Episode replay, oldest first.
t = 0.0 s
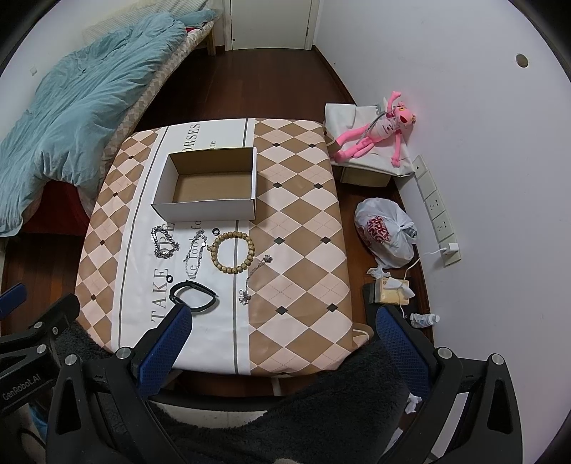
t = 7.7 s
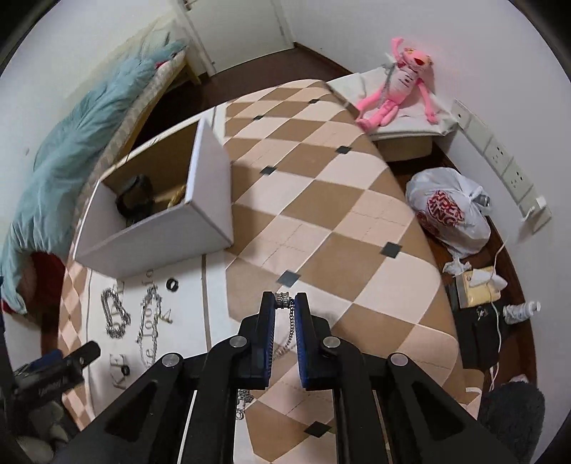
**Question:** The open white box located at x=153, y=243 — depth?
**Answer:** Relative to the camera, the open white box located at x=153, y=243 sits at a depth of 6.5 inches.

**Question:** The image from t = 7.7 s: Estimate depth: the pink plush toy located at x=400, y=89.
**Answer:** The distance from the camera to the pink plush toy located at x=400, y=89 is 20.3 inches.

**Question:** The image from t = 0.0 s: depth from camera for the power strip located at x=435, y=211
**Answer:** The distance between the lens and the power strip located at x=435, y=211 is 26.2 inches.

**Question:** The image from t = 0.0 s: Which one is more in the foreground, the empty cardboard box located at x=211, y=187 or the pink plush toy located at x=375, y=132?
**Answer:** Between the pink plush toy located at x=375, y=132 and the empty cardboard box located at x=211, y=187, the nearer to the camera turns out to be the empty cardboard box.

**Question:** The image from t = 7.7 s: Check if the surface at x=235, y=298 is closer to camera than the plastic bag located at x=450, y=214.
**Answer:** yes

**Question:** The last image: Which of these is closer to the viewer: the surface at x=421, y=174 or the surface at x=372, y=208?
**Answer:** Out of the surface at x=421, y=174 and the surface at x=372, y=208, closest to the camera is the surface at x=372, y=208.

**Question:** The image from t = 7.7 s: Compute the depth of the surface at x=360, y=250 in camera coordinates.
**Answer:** The z-distance from the camera to the surface at x=360, y=250 is 6.4 inches.

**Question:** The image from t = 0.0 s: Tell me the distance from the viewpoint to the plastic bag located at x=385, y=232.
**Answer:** The depth of the plastic bag located at x=385, y=232 is 27.7 inches.

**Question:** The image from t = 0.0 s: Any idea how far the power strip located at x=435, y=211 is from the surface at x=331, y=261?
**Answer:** The Euclidean distance from the power strip located at x=435, y=211 to the surface at x=331, y=261 measures 22.7 inches.

